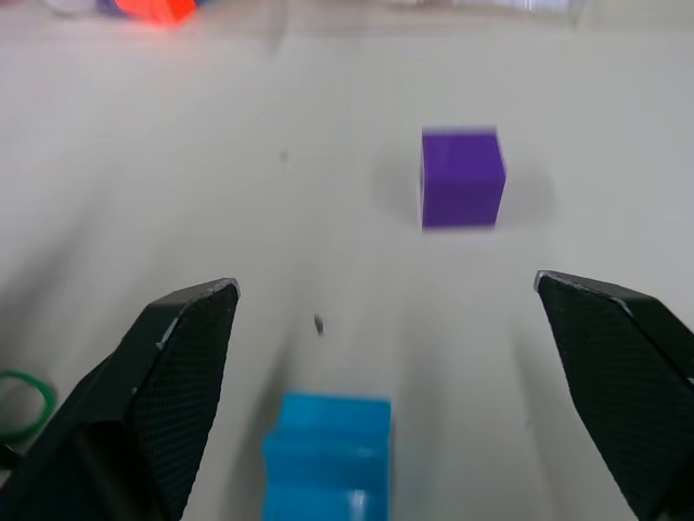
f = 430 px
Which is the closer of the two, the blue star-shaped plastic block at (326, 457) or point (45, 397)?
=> The blue star-shaped plastic block at (326, 457), it seems.
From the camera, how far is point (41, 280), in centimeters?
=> 18.1 cm.
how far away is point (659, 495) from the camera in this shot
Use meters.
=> Estimated at 0.063 m.
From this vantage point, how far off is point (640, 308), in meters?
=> The camera is 0.071 m from point (640, 308).
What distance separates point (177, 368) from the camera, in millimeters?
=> 68 mm or so.
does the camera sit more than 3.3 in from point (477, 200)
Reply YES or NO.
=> YES
